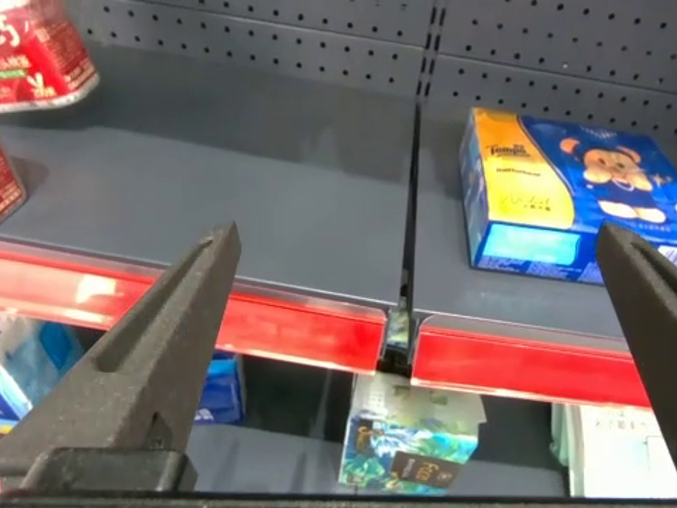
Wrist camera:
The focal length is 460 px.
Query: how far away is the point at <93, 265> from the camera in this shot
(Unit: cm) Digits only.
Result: 29.8
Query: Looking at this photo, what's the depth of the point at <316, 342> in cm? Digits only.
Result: 29.2
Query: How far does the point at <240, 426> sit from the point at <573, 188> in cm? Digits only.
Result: 55.2
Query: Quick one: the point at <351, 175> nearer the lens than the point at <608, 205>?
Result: No.
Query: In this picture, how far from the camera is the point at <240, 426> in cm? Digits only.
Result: 67.0
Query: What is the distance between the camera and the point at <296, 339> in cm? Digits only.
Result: 29.2
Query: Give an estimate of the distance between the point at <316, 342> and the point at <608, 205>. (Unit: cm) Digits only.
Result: 21.6
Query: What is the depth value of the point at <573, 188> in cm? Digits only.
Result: 30.9
